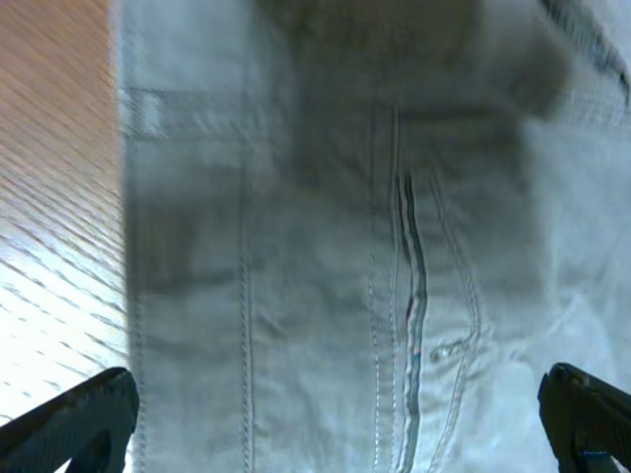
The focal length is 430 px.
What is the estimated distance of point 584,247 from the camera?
0.225 meters

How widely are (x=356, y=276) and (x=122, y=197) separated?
100 mm

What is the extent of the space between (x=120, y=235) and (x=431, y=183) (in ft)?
0.437

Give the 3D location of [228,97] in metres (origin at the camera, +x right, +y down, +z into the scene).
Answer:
(-0.034, -0.054, 0.168)

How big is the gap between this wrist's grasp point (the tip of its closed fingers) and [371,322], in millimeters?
101

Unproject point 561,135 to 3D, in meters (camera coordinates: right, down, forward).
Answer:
(0.128, -0.052, 0.213)

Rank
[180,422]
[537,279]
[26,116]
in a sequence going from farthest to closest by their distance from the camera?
[537,279] > [180,422] > [26,116]

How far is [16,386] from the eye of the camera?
15.8 cm

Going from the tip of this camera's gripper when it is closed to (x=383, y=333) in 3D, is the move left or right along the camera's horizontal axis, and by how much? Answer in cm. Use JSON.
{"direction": "right", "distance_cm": 2.7}

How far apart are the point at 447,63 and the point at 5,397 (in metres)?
0.221

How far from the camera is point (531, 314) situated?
0.219m

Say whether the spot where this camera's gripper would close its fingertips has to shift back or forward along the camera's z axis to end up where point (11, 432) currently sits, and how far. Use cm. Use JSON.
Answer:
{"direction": "back", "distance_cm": 2.7}

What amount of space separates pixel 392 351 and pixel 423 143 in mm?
97

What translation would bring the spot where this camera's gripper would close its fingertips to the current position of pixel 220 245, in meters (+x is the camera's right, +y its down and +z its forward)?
(-0.042, -0.030, 0.077)

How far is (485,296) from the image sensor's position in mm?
209

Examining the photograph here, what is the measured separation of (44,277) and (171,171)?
0.191 ft

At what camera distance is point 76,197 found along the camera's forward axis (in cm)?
15.7

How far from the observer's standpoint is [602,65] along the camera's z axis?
0.708 feet

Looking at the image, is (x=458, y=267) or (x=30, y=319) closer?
(x=30, y=319)

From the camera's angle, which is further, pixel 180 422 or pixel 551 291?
pixel 551 291

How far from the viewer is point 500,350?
214 millimetres

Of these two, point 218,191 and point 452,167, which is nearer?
point 218,191

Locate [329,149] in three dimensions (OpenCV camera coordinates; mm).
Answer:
(6, -37, 181)

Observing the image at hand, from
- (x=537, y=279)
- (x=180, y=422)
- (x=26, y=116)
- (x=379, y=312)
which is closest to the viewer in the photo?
(x=26, y=116)

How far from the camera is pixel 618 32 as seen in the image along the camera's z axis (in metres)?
0.217

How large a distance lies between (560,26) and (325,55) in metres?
0.126

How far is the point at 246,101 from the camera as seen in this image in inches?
6.68
